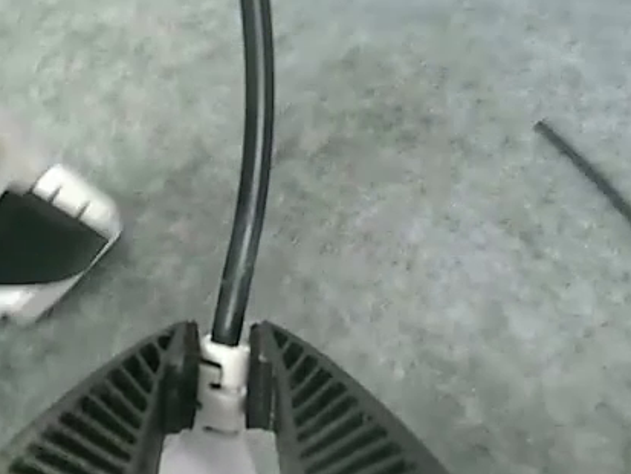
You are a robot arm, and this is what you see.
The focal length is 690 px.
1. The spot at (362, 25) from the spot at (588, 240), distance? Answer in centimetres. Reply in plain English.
The spot at (362, 25) and the spot at (588, 240) sit about 13.2 centimeters from each other.
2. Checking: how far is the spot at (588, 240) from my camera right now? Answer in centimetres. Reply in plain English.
Seen from the camera, the spot at (588, 240) lies at a depth of 26.9 centimeters.
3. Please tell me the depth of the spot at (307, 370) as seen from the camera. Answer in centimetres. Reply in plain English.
As far as I can tell, the spot at (307, 370) is 12.0 centimeters from the camera.
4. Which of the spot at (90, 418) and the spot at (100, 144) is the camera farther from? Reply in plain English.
Between the spot at (90, 418) and the spot at (100, 144), the more distant from the lens is the spot at (100, 144).
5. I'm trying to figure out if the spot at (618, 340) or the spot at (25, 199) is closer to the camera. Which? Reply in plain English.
The spot at (618, 340) and the spot at (25, 199) differ in depth, and the closer of them is the spot at (25, 199).
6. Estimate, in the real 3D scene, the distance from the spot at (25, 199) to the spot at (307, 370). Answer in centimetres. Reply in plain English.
From the spot at (25, 199) to the spot at (307, 370) it is 7.6 centimeters.
